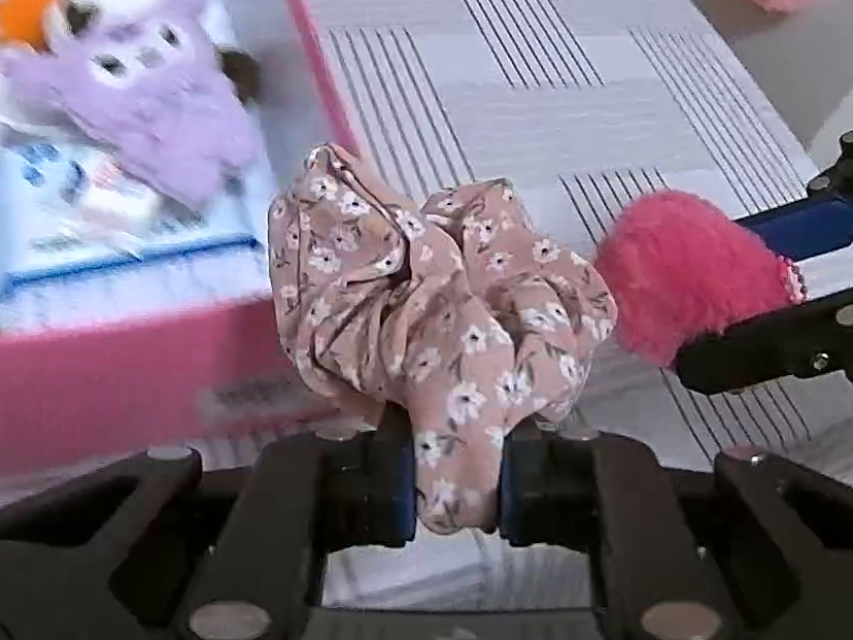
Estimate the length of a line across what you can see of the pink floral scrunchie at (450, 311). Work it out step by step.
Actual span ≈ 5.2 cm
Opposite edges: (338, 404), (525, 214)
Apparent span = √((525 - 338)² + (404 - 214)²) = 267 px
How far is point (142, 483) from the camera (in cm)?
8.3
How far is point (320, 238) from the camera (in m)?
0.151
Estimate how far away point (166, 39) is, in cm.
32.1
